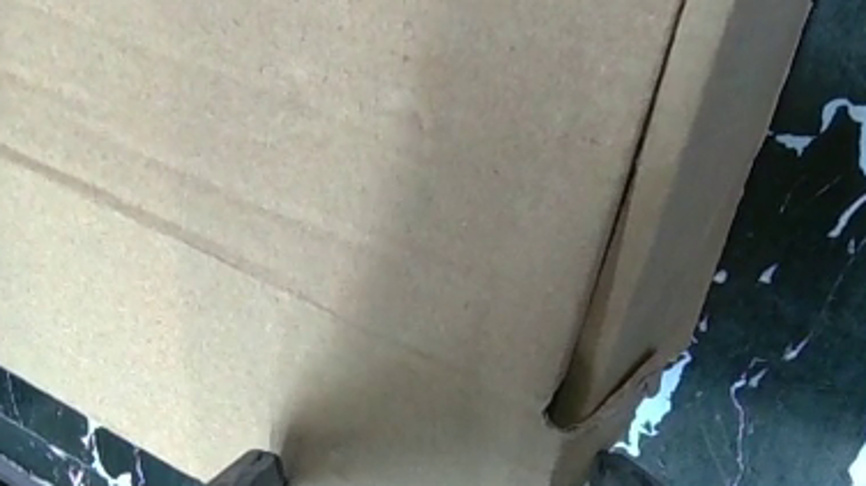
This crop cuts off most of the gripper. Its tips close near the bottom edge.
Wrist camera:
Operator: Say how far the tool tip is from the box at x=318, y=132. Say it as you would aloud.
Robot: six centimetres
